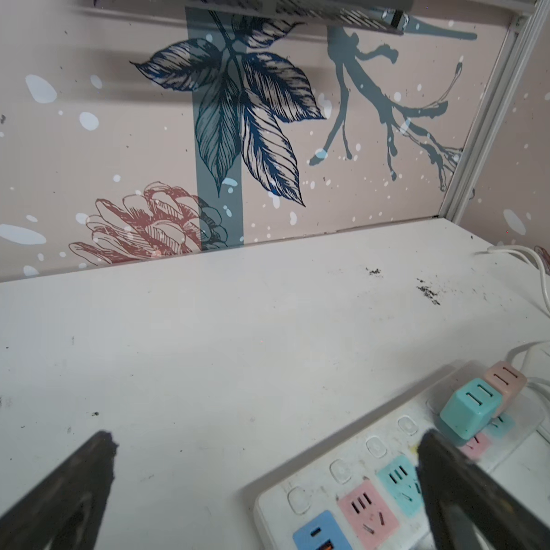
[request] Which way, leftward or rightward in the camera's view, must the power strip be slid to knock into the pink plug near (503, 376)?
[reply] rightward
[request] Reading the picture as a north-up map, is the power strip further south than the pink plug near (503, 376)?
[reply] yes
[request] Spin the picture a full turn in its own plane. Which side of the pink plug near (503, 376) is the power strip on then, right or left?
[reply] left
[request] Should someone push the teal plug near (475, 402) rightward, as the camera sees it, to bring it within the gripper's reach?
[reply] no
